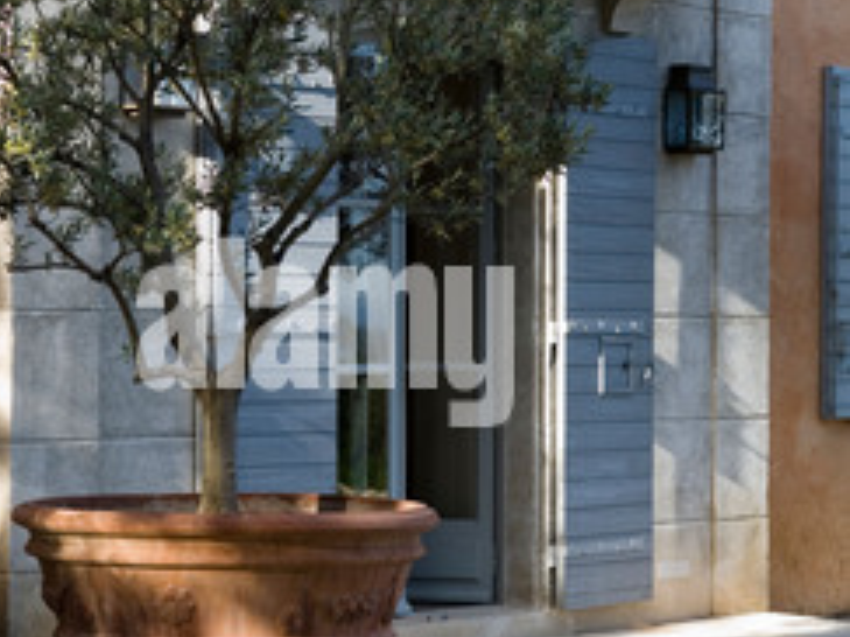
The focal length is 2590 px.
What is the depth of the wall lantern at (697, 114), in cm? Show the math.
Edges: (693, 65), (693, 155)
Physical size ≈ 36.9 cm
Size in pixels = 155 − 65 = 90 px
Distance = focal length × physical size / size in pixels = 2590 × 36.9 / 90 = 1061.9 cm
